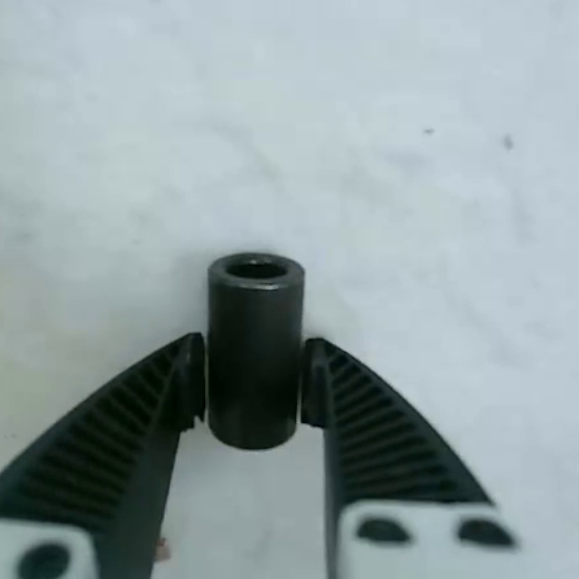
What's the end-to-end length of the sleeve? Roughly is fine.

approximately 4 cm

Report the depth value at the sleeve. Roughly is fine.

approximately 12 cm

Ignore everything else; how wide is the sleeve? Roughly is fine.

approximately 2 cm

